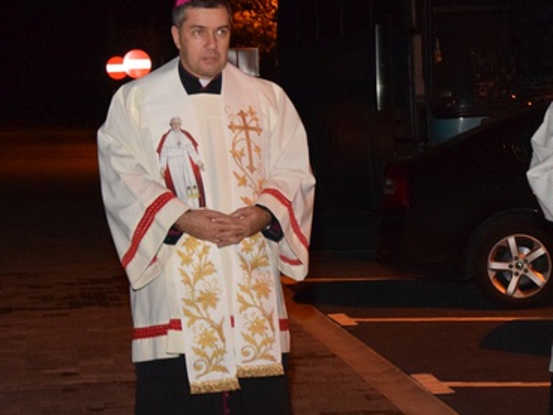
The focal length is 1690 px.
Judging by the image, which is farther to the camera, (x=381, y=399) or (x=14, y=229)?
(x=14, y=229)

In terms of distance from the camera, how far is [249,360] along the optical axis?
5.68 metres

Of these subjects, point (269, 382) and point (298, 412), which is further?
point (298, 412)

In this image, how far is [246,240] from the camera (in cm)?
574

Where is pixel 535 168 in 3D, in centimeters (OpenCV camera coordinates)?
(84, -13, 548)

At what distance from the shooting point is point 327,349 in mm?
10942

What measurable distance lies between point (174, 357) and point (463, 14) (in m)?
10.8

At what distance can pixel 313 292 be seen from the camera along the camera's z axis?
562 inches

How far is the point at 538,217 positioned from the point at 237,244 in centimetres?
699

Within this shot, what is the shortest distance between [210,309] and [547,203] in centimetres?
119

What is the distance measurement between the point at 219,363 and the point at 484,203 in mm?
7139

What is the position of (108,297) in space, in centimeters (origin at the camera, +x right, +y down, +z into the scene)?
(-137, 74, 1390)

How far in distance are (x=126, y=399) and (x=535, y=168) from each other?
427 centimetres

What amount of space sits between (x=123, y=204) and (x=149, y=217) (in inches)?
4.8

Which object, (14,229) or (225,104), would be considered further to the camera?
(14,229)

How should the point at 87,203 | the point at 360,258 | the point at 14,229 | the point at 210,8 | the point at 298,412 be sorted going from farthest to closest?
1. the point at 87,203
2. the point at 14,229
3. the point at 360,258
4. the point at 298,412
5. the point at 210,8

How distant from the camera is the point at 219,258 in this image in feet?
18.8

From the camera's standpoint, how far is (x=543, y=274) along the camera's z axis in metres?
12.5

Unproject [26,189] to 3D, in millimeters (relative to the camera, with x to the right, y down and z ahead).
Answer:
(-4232, -299, 29020)

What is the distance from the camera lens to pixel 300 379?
32.0ft

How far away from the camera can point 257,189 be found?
576cm

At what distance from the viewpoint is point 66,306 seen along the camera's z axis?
1334cm

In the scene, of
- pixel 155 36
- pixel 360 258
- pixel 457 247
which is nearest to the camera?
pixel 457 247
